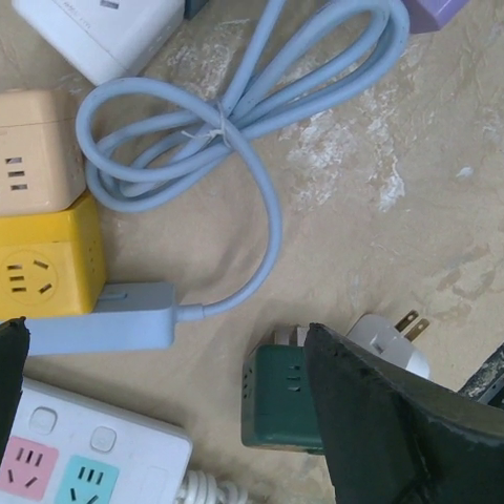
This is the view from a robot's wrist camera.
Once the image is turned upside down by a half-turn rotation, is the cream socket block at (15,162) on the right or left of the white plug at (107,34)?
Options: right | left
right
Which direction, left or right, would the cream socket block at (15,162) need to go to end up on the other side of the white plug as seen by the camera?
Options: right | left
right
